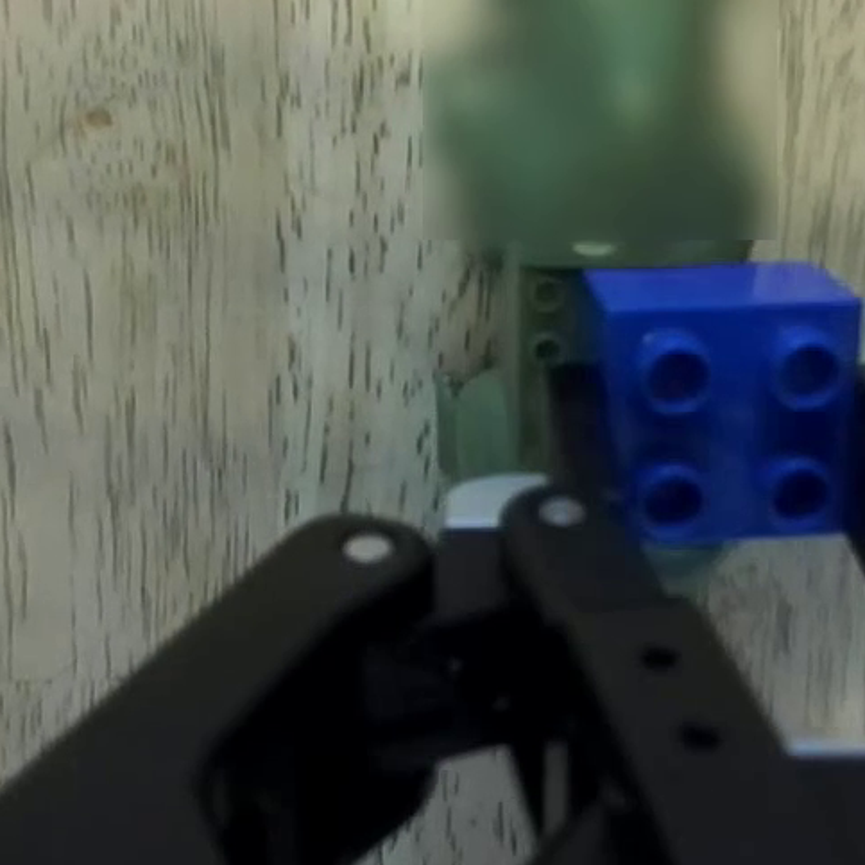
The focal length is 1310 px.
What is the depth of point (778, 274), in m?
0.169
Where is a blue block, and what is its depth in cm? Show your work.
Pixel: (733, 407)
Edge pixels: (719, 263), (733, 540)
Span in the image = √((733 − 719)² + (540 − 263)²) = 277 px
Physical span ≈ 3.5 cm
Depth = focal length × physical span ÷ span in the image = 1310 × 3.5 ÷ 277 = 16.6 cm
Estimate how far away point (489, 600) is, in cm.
12.1
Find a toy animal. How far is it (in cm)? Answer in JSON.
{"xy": [611, 70], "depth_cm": 16.9}
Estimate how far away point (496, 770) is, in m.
0.254
